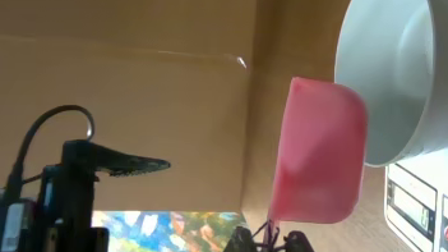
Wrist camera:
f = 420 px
Prompt: Determine whether the pink scoop at 322,146 is wider than 9.9mm.
A. No
B. Yes
Response: B.

Prompt: How long is the pink scoop at 322,146?
A. 36mm
B. 69mm
Response: A.

Prompt: closer one? the bowl / the pink scoop at 322,146
A. the pink scoop
B. the bowl
Response: A.

